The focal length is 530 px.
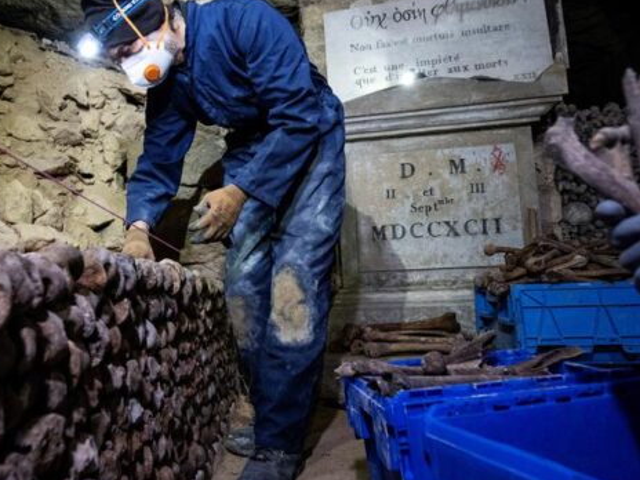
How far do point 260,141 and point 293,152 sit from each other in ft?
1.34

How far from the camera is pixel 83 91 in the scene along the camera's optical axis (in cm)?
396

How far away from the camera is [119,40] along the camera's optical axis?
2308 millimetres

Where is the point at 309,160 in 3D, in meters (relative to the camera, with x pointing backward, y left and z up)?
(-2.60, 0.06, 0.38)

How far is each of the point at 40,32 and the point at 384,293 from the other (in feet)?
12.2

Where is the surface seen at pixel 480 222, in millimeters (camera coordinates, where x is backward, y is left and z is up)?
(-4580, -1251, 138)

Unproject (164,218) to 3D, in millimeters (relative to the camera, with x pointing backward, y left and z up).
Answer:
(-3766, 1138, 157)

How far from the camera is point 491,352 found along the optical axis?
100 inches

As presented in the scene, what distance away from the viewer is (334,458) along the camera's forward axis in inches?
105

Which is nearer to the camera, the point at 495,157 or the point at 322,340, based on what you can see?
the point at 322,340

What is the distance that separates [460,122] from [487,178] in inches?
20.1

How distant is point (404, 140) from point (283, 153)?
2.49 metres

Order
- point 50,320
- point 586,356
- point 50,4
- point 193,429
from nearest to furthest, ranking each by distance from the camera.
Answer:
point 50,320
point 193,429
point 586,356
point 50,4

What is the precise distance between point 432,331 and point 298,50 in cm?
233

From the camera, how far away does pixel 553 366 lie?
2209mm

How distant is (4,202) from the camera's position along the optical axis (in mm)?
2934

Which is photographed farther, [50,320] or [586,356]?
[586,356]

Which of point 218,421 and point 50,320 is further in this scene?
point 218,421

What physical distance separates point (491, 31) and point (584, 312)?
8.43ft

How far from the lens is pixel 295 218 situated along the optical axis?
2508mm

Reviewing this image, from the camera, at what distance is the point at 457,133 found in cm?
466

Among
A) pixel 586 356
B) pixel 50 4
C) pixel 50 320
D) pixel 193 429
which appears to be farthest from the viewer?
pixel 50 4

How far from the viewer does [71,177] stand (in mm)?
3645
